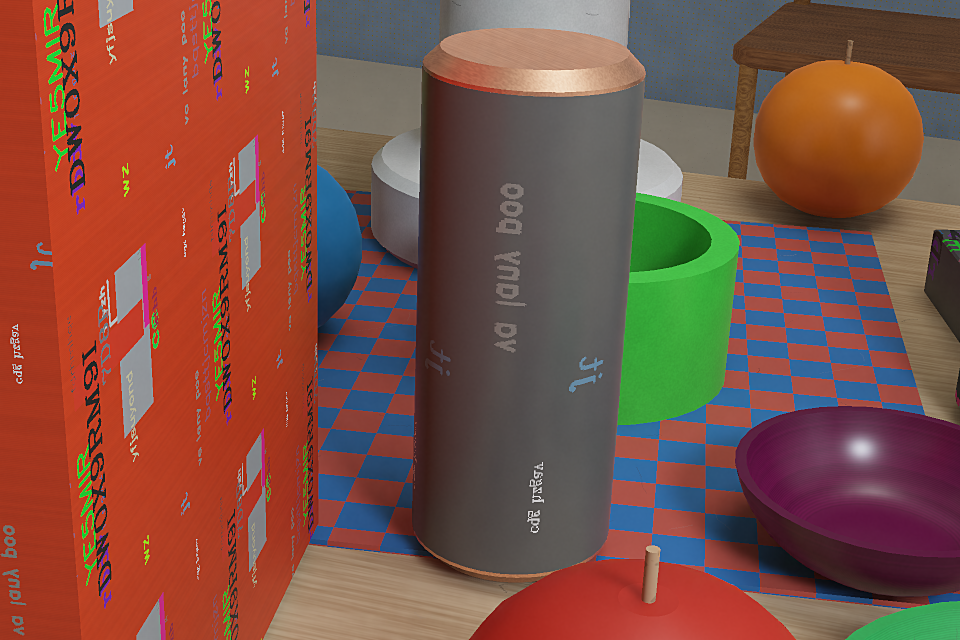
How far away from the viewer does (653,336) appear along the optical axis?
46.6 cm

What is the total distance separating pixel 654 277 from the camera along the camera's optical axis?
0.462 meters

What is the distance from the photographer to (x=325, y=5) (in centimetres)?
402.0

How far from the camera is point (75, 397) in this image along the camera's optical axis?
229 millimetres

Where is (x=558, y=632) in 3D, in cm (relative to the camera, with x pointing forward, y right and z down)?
(25.9, 1.3, 5.4)

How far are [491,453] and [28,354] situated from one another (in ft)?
0.545

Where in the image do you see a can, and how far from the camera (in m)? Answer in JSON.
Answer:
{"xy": [522, 295], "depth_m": 0.354}

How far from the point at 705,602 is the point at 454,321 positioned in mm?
118

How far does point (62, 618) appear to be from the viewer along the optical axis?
0.788ft

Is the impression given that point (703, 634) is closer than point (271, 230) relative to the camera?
Yes

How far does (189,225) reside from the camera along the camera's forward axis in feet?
0.909

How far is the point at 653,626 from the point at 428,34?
3.766 meters

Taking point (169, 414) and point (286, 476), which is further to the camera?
point (286, 476)

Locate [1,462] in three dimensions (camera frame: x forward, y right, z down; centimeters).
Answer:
(23.0, -7.3, 2.2)

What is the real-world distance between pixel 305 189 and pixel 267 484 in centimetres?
7.1

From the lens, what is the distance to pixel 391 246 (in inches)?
23.60

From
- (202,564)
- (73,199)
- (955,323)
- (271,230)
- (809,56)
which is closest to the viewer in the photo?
(73,199)

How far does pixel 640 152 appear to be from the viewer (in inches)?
24.93
